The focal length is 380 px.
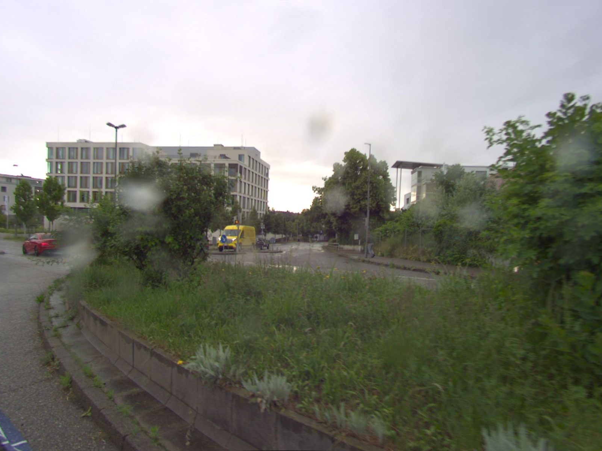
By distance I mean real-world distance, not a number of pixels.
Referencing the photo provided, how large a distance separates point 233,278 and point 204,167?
231 centimetres

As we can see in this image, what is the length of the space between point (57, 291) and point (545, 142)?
9.53 metres

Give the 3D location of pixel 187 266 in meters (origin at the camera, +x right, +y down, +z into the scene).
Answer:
(-1.79, 0.62, 5.82)

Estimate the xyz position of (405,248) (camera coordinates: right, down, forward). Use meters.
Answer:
(6.46, 1.37, 23.60)

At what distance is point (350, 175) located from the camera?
41.5 metres

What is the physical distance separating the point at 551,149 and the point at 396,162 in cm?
7121

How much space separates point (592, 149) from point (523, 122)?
1.69 feet

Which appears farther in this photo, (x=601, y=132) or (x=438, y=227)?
(x=438, y=227)

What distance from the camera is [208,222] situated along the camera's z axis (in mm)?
5679

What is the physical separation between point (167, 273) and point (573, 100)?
17.1 feet

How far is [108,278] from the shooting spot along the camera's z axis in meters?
6.06

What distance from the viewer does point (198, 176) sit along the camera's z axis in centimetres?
576

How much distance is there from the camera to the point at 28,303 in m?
7.49

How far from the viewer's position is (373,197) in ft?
131

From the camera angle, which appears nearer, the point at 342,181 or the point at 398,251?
the point at 398,251

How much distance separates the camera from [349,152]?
136 ft

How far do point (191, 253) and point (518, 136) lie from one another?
4.42 metres

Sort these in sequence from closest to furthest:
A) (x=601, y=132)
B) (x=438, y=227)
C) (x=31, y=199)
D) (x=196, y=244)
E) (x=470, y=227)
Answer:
(x=601, y=132), (x=196, y=244), (x=470, y=227), (x=438, y=227), (x=31, y=199)

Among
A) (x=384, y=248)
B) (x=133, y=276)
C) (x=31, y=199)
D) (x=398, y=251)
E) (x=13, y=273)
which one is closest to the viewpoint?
(x=133, y=276)

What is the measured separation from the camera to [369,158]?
43145mm

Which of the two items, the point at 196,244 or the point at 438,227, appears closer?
the point at 196,244

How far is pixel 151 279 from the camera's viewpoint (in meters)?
6.99

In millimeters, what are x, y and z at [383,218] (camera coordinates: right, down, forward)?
(8862, -729, 40736)
